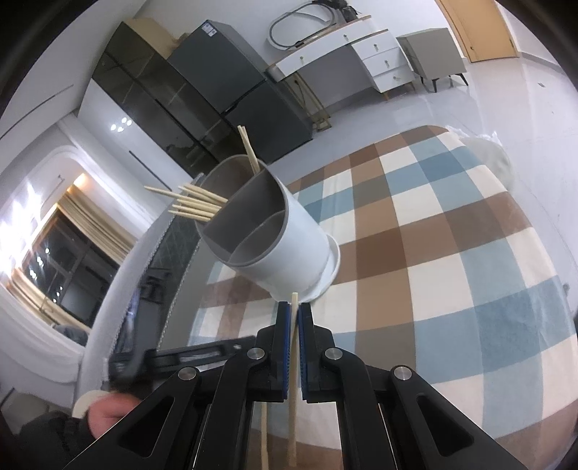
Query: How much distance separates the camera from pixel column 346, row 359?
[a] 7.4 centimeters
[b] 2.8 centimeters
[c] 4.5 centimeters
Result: [a] 7.4 centimeters
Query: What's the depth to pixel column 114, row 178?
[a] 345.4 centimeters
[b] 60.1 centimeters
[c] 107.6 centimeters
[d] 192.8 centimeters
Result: [d] 192.8 centimeters
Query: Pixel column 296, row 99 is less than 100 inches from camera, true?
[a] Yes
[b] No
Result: [a] Yes
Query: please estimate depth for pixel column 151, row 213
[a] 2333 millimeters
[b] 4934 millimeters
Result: [a] 2333 millimeters
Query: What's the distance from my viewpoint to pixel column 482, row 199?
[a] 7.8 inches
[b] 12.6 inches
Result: [a] 7.8 inches
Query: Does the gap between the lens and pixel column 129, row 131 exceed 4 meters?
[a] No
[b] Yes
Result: [a] No
